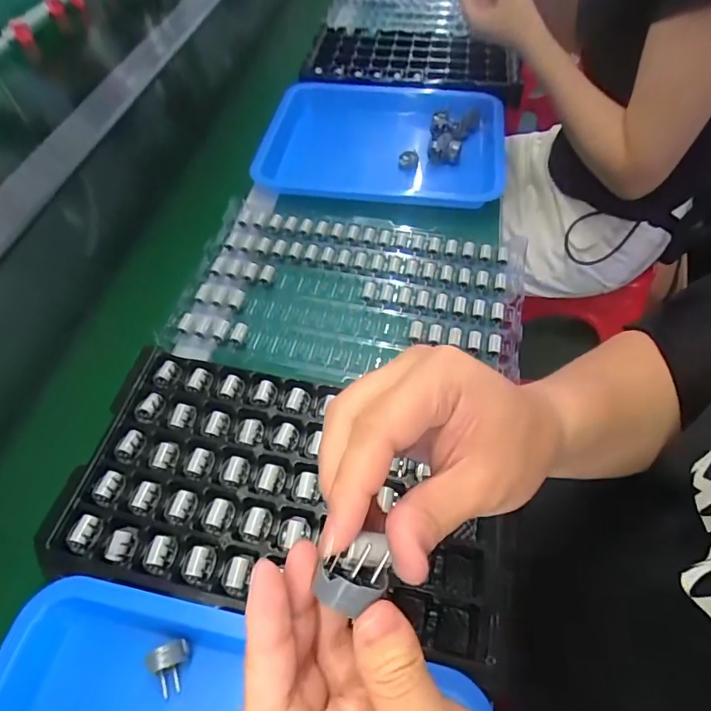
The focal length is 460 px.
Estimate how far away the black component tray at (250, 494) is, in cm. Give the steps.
Endpoints: (49, 517), (492, 621)
Physical size ≈ 37.6 cm
Apparent size = √((492 − 49)² + (621 − 517)²) = 455 px
Depth = focal length × physical size / apparent size = 460 × 37.6 / 455 = 38.0 cm
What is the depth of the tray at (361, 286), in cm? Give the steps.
Endpoints: (172, 312), (521, 334)
Physical size ≈ 38.2 cm
Apparent size = √((521 − 172)² + (334 − 312)²) = 350 px
Depth = focal length × physical size / apparent size = 460 × 38.2 / 350 = 50.2 cm
